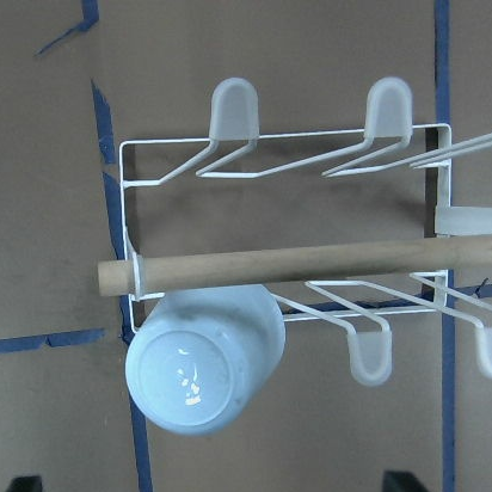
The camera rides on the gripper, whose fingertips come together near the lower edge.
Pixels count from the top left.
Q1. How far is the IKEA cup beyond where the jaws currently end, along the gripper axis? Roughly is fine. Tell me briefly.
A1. About 64 mm along the axis.

